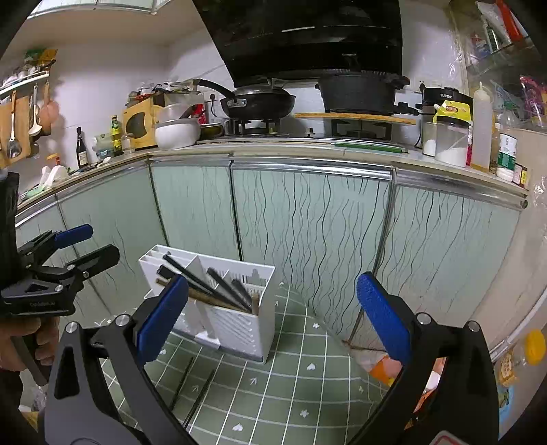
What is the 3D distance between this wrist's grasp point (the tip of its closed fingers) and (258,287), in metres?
0.218

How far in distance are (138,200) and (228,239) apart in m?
0.448

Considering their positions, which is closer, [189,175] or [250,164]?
[250,164]

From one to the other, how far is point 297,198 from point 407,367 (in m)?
0.520

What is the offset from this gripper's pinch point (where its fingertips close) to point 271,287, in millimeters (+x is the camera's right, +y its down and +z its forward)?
(-1, 67, 178)

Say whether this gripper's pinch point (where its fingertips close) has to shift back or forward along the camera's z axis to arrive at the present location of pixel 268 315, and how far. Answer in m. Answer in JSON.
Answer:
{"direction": "forward", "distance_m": 0.179}

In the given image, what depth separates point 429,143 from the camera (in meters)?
0.440

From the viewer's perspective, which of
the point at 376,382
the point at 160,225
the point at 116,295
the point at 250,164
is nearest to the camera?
the point at 376,382

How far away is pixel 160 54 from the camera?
107.2 centimetres

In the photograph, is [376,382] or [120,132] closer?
[376,382]

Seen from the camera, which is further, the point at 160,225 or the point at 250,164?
the point at 160,225

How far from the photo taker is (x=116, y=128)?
38.23 inches

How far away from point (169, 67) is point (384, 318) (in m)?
1.865

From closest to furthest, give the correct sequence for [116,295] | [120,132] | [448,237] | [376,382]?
[376,382], [448,237], [116,295], [120,132]

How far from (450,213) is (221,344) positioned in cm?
56.8

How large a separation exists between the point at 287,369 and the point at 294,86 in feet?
3.791

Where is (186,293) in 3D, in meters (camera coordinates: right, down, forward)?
(-0.047, 0.041, 0.104)

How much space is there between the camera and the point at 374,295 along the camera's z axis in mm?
91

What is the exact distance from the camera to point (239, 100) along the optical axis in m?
0.683

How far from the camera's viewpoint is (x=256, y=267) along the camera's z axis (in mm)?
321

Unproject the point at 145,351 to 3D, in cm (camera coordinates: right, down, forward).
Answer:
(-4.8, 5.1, 5.7)

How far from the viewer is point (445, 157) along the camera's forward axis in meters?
0.370

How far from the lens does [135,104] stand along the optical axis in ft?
3.037

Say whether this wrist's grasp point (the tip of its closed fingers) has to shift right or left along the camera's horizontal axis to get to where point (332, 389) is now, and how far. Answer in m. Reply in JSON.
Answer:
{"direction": "right", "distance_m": 0.105}

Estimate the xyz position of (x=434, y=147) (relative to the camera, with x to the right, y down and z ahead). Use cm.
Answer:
(44.4, -19.4, 42.1)

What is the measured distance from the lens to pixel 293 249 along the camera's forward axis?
62.8cm

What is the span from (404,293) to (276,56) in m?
1.112
